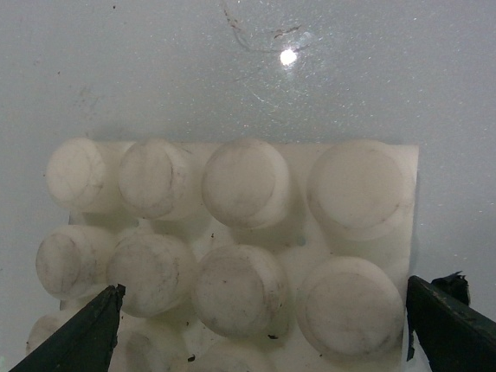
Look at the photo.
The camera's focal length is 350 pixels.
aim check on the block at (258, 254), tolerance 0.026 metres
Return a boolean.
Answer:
True
